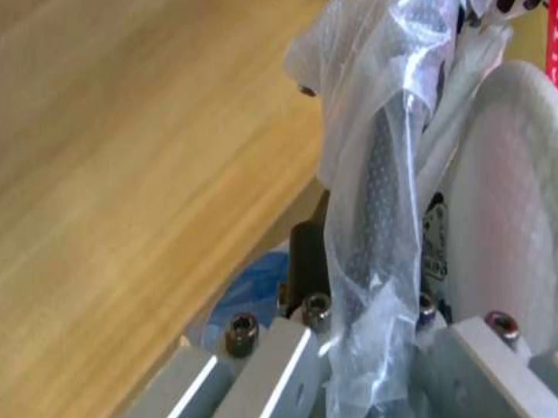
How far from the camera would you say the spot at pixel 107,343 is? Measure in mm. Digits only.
298
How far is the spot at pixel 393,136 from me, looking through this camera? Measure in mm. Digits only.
107
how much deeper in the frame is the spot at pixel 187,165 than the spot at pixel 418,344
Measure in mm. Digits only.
241
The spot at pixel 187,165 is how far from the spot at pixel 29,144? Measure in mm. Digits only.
139
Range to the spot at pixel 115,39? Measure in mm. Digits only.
379
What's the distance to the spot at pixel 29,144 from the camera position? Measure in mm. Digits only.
348
